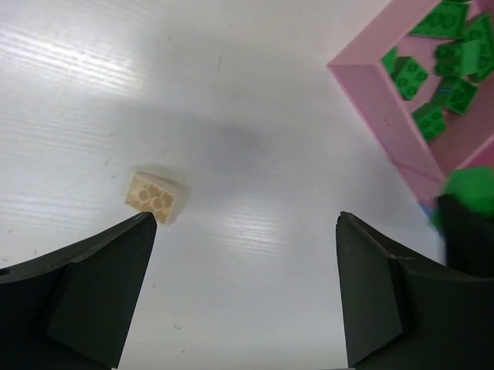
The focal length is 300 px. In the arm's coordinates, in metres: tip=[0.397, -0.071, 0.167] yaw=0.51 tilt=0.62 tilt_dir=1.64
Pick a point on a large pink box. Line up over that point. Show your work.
Large pink box: at (465, 146)
Where the gripper would land: (193, 155)
Error right in the image ≈ 0.266 m
Error up in the image ≈ 0.007 m
Image right, in the arm's axes = (cos(yaw), sin(yaw)) = (cos(0.51), sin(0.51)) = (0.873, 0.488)
Image up, in the arm's axes = (-sin(yaw), cos(yaw)) = (-0.488, 0.873)
Move = error right × image right + error up × image up = 0.266 × (0.873, 0.488) + 0.007 × (-0.488, 0.873) = (0.229, 0.136) m
Target = tip + move = (0.397, -0.071) + (0.229, 0.136) = (0.626, 0.065) m
Distance to move = √(0.229² + 0.136²) = 0.266 m
Lined up to begin with (within 0.02 m)? 0.266 ≥ 0.02, so no
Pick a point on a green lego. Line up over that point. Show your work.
Green lego: at (444, 22)
Where the gripper would land: (193, 155)
Error right in the image ≈ 0.251 m
Error up in the image ≈ 0.124 m
Image right, in the arm's axes = (cos(yaw), sin(yaw)) = (cos(0.51), sin(0.51)) = (0.873, 0.488)
Image up, in the arm's axes = (-sin(yaw), cos(yaw)) = (-0.488, 0.873)
Move = error right × image right + error up × image up = 0.251 × (0.873, 0.488) + 0.124 × (-0.488, 0.873) = (0.159, 0.231) m
Target = tip + move = (0.397, -0.071) + (0.159, 0.231) = (0.556, 0.160) m
Distance to move = √(0.159² + 0.231²) = 0.280 m
Lined up to begin with (within 0.02 m)? 0.280 ≥ 0.02, so no
